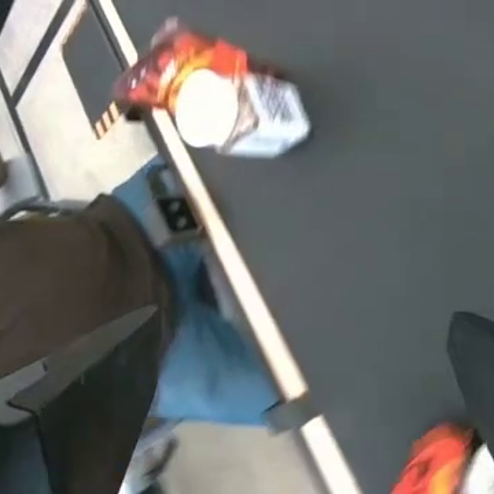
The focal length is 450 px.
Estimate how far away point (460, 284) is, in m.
0.317
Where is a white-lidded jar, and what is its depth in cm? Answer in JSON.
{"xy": [244, 118], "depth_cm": 30.0}
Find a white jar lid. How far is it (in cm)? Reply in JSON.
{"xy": [207, 100], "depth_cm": 29.4}
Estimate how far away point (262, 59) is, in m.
0.388
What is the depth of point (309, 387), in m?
0.414
